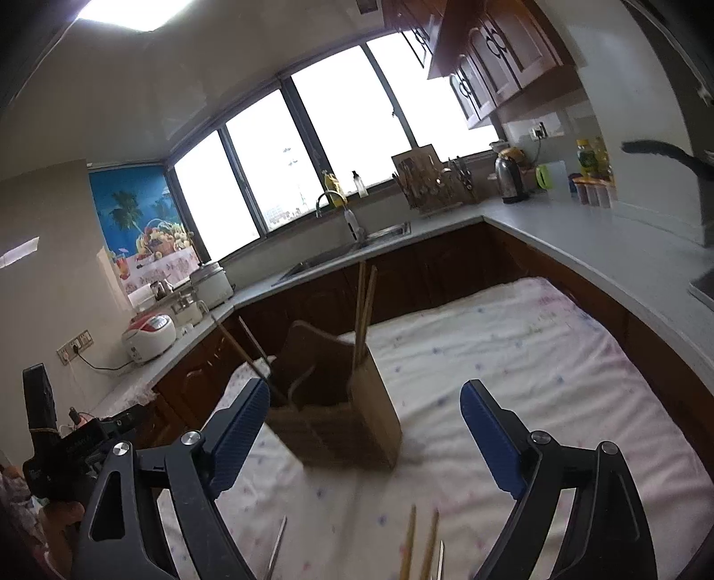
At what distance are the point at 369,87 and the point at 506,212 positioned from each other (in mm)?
1378

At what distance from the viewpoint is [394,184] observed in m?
1.636

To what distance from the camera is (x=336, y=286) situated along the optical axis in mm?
1335

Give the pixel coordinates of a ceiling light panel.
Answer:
[133,11]

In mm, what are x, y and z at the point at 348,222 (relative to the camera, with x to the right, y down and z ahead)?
(-85, -497, 1599)

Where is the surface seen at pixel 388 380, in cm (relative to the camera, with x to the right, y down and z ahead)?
(4.3, 12.3, 44.1)

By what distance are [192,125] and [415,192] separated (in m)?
1.925

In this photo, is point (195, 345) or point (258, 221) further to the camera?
point (258, 221)

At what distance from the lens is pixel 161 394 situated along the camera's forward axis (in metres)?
0.865

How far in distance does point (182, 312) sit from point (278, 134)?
1.433 meters

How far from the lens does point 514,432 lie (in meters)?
0.071

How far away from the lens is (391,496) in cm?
24.6

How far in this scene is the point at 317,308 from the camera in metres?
1.400

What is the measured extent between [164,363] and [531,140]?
2.220m

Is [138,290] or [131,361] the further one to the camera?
[138,290]

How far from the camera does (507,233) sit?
841mm

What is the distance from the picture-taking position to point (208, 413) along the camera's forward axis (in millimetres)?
1068

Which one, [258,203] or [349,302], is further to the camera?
[258,203]
